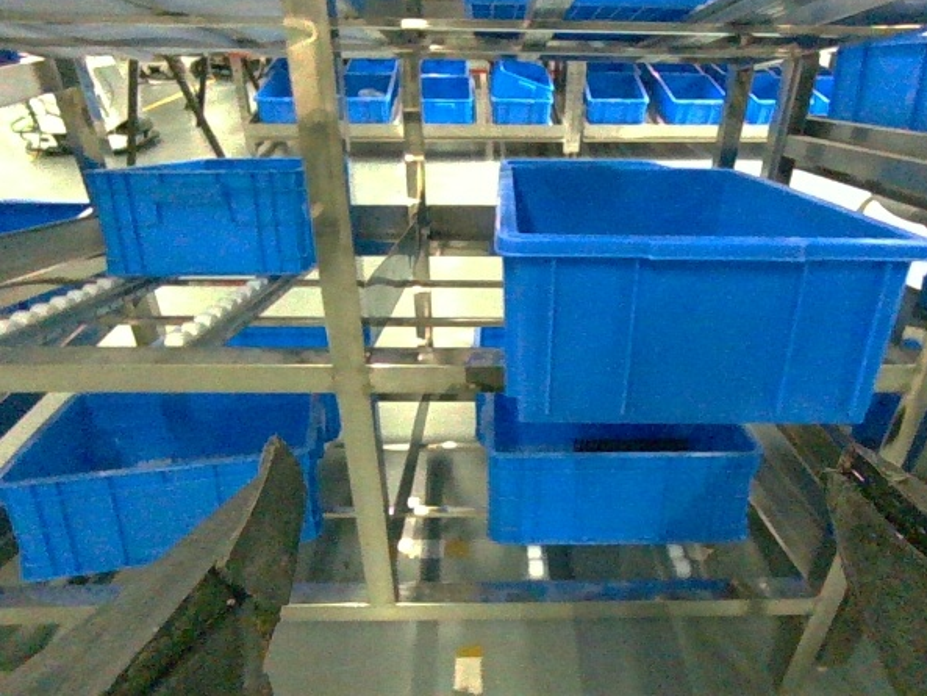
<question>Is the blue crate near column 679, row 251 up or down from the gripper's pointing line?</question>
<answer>Down</answer>
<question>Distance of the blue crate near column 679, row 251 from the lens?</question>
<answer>48.6 centimeters</answer>
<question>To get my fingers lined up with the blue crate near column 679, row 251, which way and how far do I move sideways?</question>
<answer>Right: 11.9 centimeters</answer>
